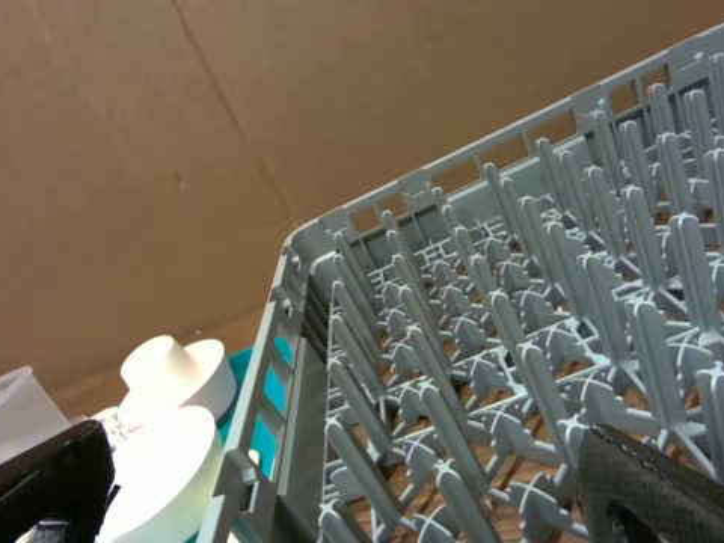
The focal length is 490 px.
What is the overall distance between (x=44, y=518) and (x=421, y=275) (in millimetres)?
450

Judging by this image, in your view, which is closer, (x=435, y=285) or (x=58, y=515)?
(x=58, y=515)

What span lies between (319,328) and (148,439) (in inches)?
7.05

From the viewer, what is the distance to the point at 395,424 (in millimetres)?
364

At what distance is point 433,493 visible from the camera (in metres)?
0.300

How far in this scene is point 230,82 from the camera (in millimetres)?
544

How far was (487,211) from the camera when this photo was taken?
51.6 centimetres

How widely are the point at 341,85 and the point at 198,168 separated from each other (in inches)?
8.00

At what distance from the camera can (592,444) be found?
3.62 inches

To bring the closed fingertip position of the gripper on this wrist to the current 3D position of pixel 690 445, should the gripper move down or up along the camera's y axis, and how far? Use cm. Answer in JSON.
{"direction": "down", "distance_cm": 5.3}

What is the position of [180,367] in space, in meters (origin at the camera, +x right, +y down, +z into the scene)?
(-0.173, 0.091, 0.458)

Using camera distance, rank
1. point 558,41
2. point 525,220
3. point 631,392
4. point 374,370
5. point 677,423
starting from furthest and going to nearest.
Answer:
point 558,41 > point 525,220 > point 374,370 > point 631,392 > point 677,423

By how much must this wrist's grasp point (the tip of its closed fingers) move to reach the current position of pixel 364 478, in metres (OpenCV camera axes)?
(0.005, 0.078, 0.172)

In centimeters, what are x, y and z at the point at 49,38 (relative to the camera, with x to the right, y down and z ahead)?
(-34.9, -26.0, 52.6)

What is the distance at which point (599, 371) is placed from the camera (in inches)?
12.25

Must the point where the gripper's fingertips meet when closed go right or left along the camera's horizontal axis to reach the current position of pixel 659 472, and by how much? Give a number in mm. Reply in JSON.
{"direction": "right", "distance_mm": 48}

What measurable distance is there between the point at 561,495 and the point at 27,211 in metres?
0.698

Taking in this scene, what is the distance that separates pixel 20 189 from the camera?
2.029 feet

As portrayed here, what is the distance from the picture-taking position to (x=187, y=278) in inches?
26.68

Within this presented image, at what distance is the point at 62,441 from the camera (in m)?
0.080

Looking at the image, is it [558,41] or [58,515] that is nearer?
[58,515]

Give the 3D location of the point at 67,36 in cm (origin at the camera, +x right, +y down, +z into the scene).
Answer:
(-32.7, -26.0, 52.4)

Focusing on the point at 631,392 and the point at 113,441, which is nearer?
the point at 631,392

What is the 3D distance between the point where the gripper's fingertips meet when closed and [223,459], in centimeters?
18.4

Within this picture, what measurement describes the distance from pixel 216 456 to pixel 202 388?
0.100 meters

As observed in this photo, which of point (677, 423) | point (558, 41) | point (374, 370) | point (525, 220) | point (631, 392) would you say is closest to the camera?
point (677, 423)

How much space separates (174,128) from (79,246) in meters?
0.232
